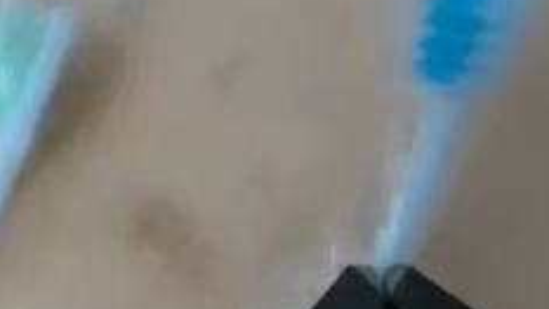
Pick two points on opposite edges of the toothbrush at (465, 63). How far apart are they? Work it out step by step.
Actual span ≈ 1.6 cm
Opposite edges: (412, 50), (506, 73)
Span in the image = √((506 − 412)² + (73 − 50)²) = 97 px
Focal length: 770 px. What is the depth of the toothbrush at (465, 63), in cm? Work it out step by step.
Depth = focal length × actual span / span in the image = 770 × 1.6 / 97 = 12.7 cm
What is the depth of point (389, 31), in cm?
13.1
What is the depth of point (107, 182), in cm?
15.7
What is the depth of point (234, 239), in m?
0.146
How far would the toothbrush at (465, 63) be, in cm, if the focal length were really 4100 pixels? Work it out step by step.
Depth = focal length × actual span / span in the image = 4100 × 1.6 / 97 = 67.6 cm
